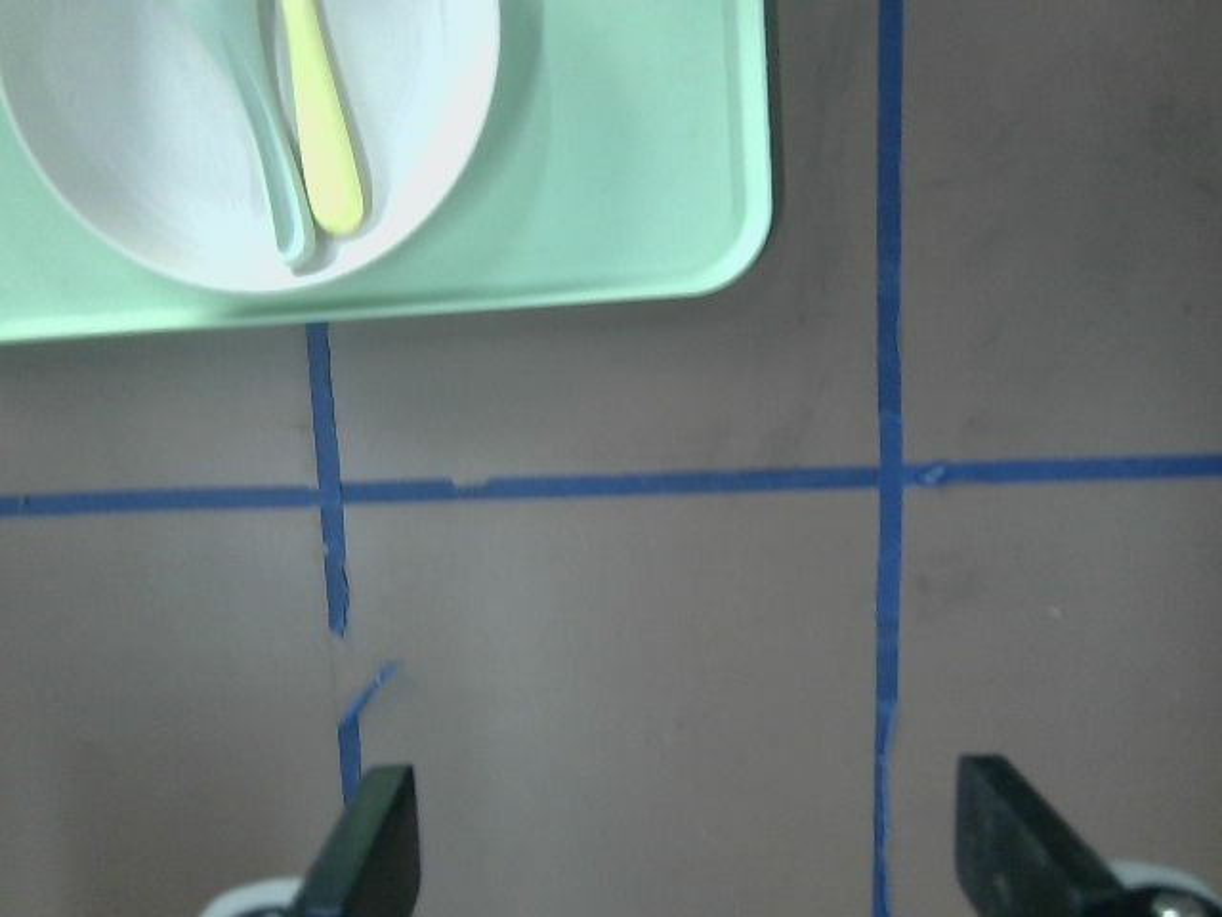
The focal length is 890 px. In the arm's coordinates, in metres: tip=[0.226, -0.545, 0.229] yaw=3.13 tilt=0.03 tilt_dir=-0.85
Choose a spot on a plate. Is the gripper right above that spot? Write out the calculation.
Plate: at (128, 119)
Where the gripper would land: (659, 552)
Error right in the image ≈ -0.213 m
Error up in the image ≈ 0.186 m
Image right, in the arm's axes = (cos(yaw), sin(yaw)) = (cos(3.13), sin(3.13)) = (-1.000, 0.012)
Image up, in the arm's axes = (-sin(yaw), cos(yaw)) = (-0.012, -1.000)
Move = error right * image right + error up * image up = -0.213 * (-1.000, 0.012) + 0.186 * (-0.012, -1.000) = (0.211, -0.189) m
Goal = tip + move = (0.226, -0.545) + (0.211, -0.189) = (0.437, -0.734) m
Distance to move = sqrt(0.211^2 + (-0.189)^2) = 0.283 m
Lined up (within 0.02 m)? 0.283 >= 0.02, so no
